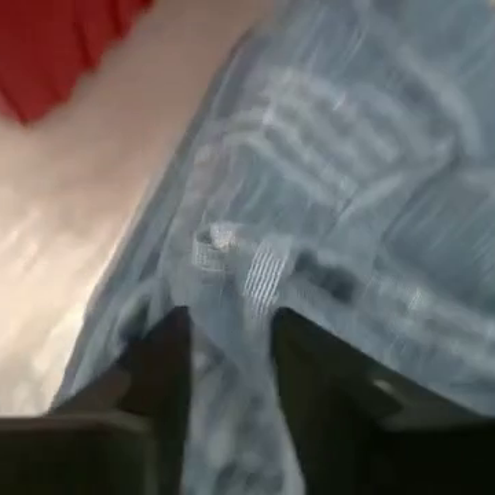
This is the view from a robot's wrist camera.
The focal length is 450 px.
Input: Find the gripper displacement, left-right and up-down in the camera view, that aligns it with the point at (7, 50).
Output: Roughly 10.5 cm to the left and 7.6 cm up.
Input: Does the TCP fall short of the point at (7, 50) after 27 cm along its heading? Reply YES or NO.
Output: NO
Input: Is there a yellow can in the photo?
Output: No, there isn't
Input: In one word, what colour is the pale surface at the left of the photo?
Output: Beige
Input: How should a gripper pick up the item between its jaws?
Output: Pinch a fold and lift gently
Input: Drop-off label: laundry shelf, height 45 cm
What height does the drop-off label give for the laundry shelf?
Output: 45 cm
